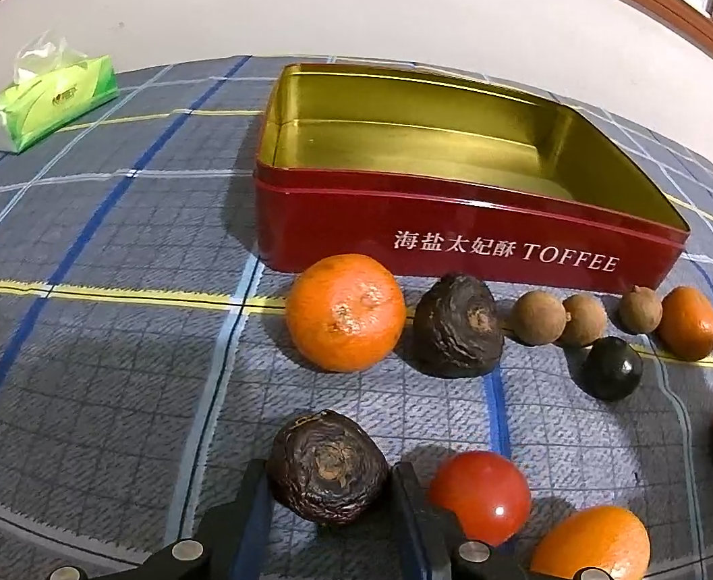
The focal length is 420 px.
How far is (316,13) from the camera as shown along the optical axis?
0.545 meters

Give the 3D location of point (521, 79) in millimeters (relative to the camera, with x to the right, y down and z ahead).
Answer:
(286, -377, 620)

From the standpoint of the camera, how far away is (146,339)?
0.151 meters

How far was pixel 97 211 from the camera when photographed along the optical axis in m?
0.213

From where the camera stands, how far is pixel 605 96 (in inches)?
24.59

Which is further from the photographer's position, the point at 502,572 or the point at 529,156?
the point at 529,156

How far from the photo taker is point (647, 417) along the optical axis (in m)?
0.147

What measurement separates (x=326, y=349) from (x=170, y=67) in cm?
50.3

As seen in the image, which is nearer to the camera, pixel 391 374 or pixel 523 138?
pixel 391 374

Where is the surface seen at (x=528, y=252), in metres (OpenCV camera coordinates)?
(0.079, -0.020, 0.179)

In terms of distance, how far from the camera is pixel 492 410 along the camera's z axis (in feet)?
0.470

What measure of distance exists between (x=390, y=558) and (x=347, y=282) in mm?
87

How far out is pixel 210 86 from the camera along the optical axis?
37.6cm

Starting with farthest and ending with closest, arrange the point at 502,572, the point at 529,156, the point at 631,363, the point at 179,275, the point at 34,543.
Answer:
the point at 529,156 > the point at 179,275 > the point at 631,363 > the point at 34,543 > the point at 502,572

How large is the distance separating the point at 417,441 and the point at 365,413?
2.1cm

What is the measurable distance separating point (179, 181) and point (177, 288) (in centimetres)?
9.8

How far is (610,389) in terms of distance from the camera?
5.72 inches
